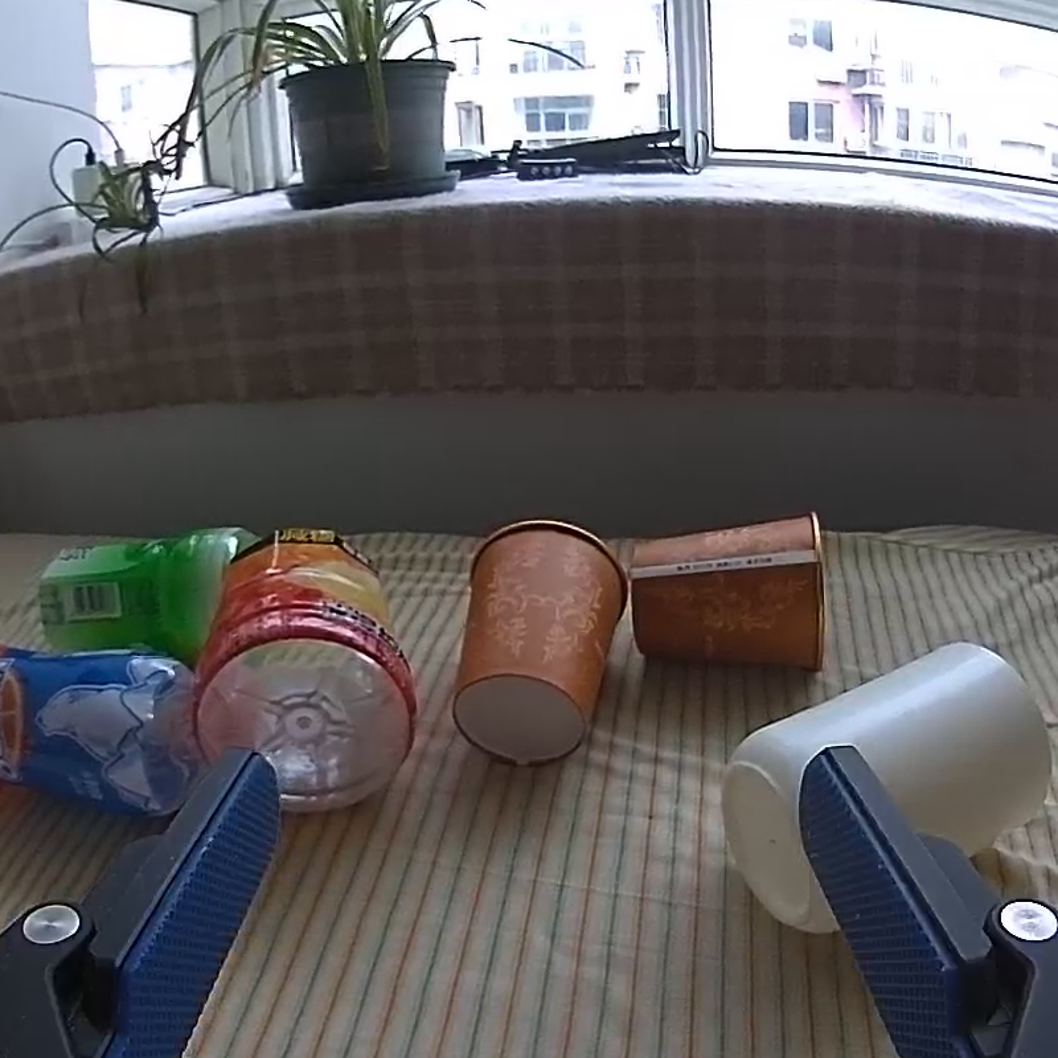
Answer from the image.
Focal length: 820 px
(1) In image pixels, stepping by dx = x of the white cup located at (955, 737) minus x of the orange paper cup located at (544, 606) moves you which way, right or left?
Solution: Right.
(2) Working left-to-right across the frame, which of the orange paper cup located at (544, 606) and the white cup located at (955, 737) gets handled last, the orange paper cup located at (544, 606) or the white cup located at (955, 737)?
Solution: The white cup.
(3) Leaving out the nearer of the green bottle located at (110, 594) and the white cup located at (955, 737) to the camera, is the green bottle located at (110, 594) the one left?
Solution: Yes.
(4) Using a camera frame where z increases straight out from the lens, is the z value of the green bottle located at (110, 594) larger than that of the white cup located at (955, 737)?
Solution: Yes.
